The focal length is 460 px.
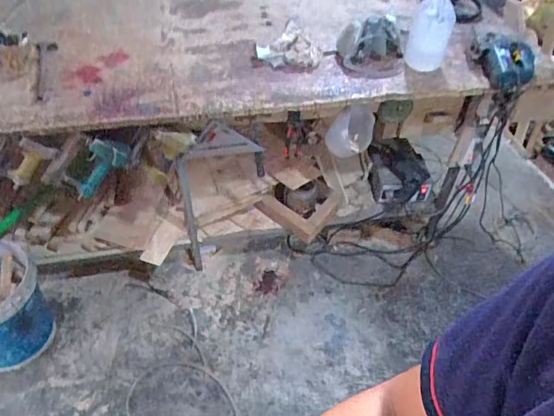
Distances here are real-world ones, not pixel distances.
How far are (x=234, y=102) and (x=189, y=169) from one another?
10.90 inches

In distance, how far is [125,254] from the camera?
5.137ft

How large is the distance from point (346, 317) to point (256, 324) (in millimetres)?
309

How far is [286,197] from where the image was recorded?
1.576m

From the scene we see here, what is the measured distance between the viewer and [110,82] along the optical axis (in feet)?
4.398

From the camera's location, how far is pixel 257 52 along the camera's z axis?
1.426 metres

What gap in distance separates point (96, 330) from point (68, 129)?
741 mm

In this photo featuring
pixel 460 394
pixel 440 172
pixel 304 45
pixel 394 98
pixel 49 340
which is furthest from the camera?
pixel 440 172

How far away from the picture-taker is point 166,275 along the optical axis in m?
1.672

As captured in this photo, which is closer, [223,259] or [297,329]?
[297,329]

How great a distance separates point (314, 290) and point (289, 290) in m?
0.089

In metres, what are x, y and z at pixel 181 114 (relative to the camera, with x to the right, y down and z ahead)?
(-0.240, -0.236, 1.165)

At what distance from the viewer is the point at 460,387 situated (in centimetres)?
31.9

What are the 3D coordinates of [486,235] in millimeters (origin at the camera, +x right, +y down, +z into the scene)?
(762, 100, 1677)

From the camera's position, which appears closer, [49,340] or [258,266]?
[49,340]

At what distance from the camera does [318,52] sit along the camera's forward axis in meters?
1.307

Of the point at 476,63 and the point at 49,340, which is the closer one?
the point at 476,63

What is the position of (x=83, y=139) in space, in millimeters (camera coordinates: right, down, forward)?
(-490, -174, 1177)

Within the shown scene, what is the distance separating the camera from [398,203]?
5.387 feet

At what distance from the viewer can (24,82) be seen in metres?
1.250

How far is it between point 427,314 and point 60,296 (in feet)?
4.222

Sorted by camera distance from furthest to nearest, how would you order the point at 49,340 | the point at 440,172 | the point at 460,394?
the point at 440,172, the point at 49,340, the point at 460,394

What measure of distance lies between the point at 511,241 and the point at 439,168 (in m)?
0.419
